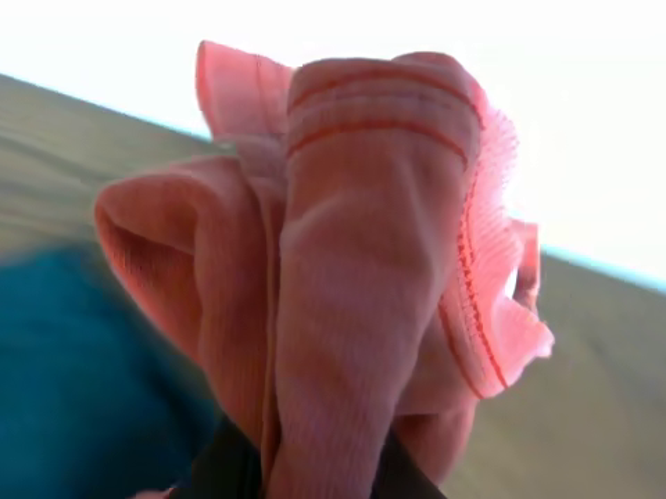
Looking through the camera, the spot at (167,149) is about 45.6 centimetres away.
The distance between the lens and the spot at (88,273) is 34.0 centimetres.
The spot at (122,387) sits 29.4 centimetres from the camera.
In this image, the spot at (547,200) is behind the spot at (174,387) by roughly 16.1 centimetres.
